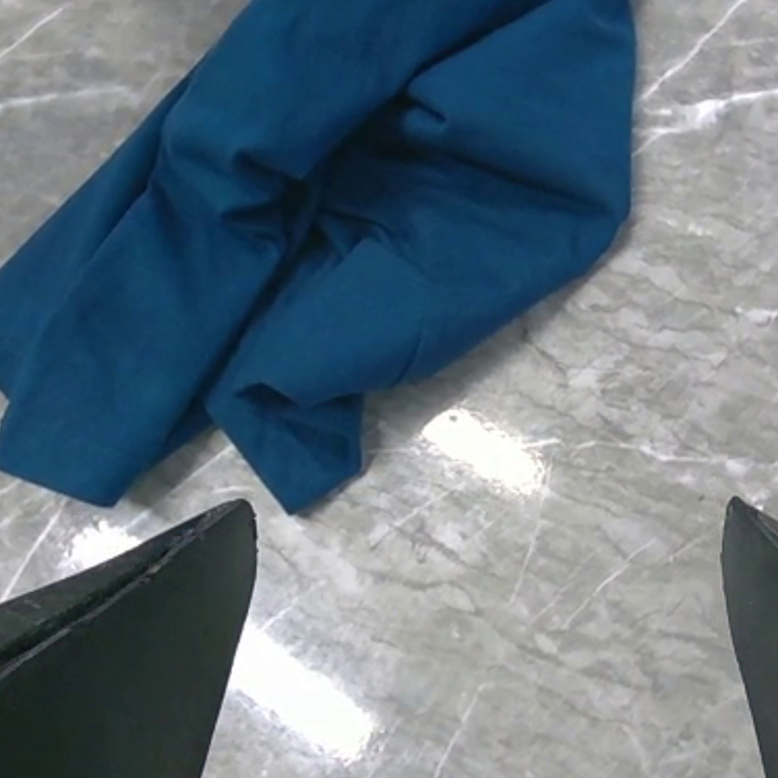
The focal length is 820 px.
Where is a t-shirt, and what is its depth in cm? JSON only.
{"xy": [332, 220], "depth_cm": 37.1}
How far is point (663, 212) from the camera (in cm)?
36.1
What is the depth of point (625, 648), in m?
0.311
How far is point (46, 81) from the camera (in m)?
0.441
